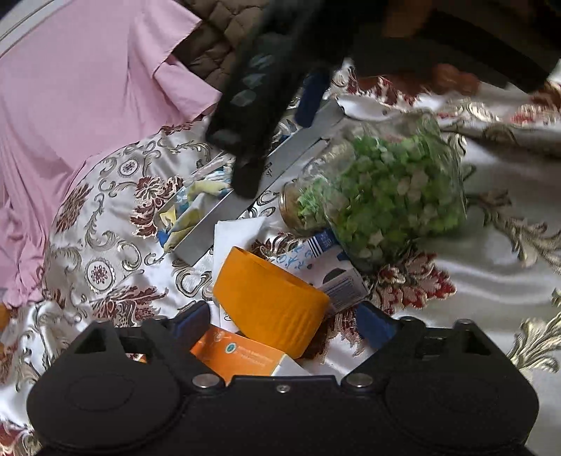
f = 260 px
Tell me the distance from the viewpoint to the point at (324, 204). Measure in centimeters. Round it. Roughly 20 centimeters from the viewpoint.
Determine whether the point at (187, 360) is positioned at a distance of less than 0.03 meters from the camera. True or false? False
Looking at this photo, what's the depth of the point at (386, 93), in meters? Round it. Somewhere near 0.34 meters.
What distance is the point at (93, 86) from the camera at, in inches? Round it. About 27 inches.
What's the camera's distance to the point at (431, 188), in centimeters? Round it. The depth is 16 centimeters.
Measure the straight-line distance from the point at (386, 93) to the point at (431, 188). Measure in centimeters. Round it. Roughly 27 centimeters.
